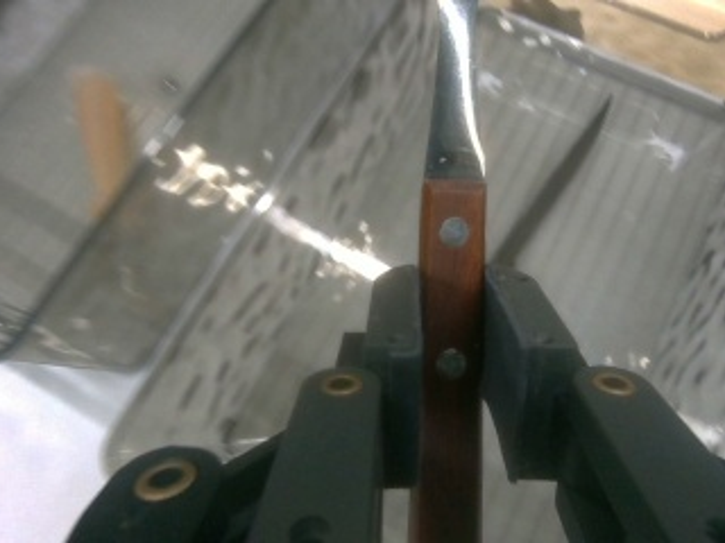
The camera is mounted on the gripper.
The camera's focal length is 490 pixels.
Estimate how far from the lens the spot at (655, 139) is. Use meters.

0.227

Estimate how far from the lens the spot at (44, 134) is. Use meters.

0.263

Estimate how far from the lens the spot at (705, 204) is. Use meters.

0.216

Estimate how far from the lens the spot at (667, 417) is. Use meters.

0.057

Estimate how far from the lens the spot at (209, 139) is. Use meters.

0.187

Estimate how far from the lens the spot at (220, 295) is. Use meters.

0.231

